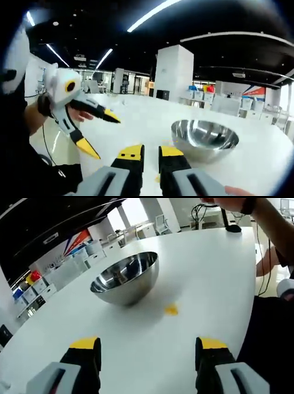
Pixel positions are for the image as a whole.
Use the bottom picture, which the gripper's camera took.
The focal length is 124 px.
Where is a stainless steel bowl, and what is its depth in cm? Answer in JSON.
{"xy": [123, 277], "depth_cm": 38.2}
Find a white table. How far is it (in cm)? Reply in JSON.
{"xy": [215, 271], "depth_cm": 30.9}
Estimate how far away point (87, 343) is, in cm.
8.4
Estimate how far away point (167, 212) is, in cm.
387.3
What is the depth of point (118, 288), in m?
0.247
